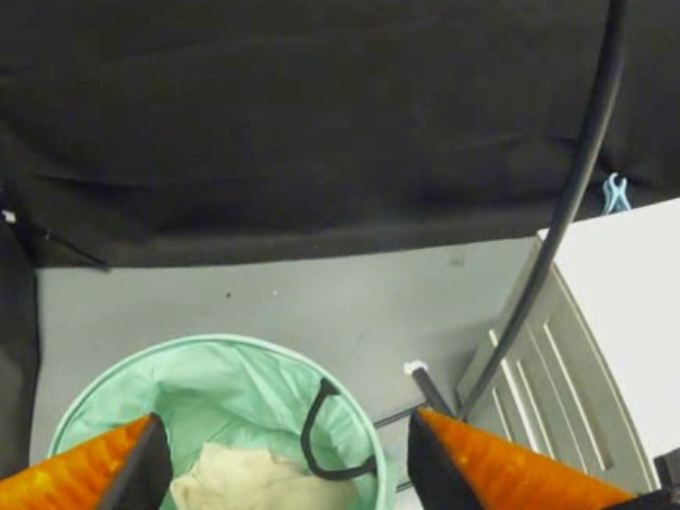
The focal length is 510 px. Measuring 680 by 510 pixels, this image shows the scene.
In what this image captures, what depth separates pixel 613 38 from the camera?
282mm

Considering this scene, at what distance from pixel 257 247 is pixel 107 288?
0.461 meters

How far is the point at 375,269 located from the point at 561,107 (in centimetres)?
64.8

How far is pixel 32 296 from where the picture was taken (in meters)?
1.120

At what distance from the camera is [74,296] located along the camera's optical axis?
1.219 metres

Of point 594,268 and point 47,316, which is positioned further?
point 47,316

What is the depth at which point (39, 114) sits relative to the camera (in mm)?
751

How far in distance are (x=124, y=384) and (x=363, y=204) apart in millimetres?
618

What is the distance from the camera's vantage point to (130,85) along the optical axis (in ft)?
2.402

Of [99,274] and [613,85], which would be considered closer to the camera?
[613,85]

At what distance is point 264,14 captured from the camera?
2.180 feet

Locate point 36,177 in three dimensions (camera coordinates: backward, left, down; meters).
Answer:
(-0.882, 0.621, -0.169)

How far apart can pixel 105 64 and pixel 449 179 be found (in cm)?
70.3

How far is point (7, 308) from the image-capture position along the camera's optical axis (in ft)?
3.268

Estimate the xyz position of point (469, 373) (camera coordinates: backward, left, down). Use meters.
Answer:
(-0.946, -0.259, 0.267)

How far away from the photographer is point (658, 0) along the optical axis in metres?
0.709

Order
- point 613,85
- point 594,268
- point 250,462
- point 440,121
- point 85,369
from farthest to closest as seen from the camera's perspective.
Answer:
1. point 85,369
2. point 440,121
3. point 250,462
4. point 594,268
5. point 613,85

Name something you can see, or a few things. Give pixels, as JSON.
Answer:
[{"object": "thin black cable", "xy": [616, 22]}]
